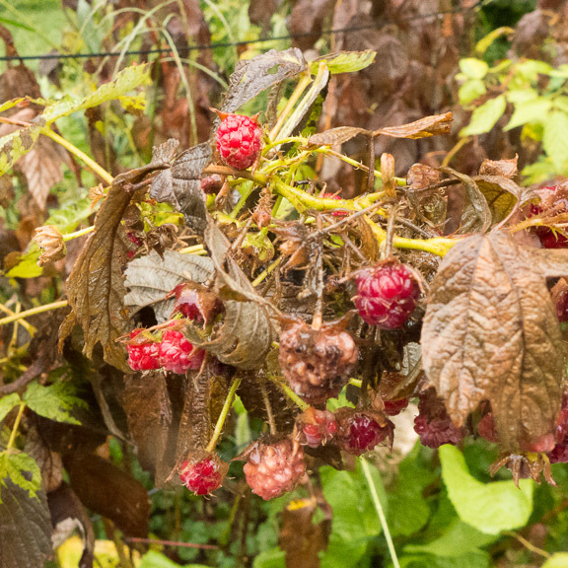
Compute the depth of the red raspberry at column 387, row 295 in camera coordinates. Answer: The red raspberry at column 387, row 295 sits about 6.3 inches away.
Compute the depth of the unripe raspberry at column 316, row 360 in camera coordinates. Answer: The unripe raspberry at column 316, row 360 sits about 6.2 inches away.
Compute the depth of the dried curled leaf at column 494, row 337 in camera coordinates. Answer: The dried curled leaf at column 494, row 337 sits about 6.1 inches away.
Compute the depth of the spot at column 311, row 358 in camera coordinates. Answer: The spot at column 311, row 358 sits about 6.3 inches away.
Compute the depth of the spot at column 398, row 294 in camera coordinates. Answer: The spot at column 398, row 294 sits about 6.3 inches away.
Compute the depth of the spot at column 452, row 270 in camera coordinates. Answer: The spot at column 452, row 270 sits about 6.2 inches away.
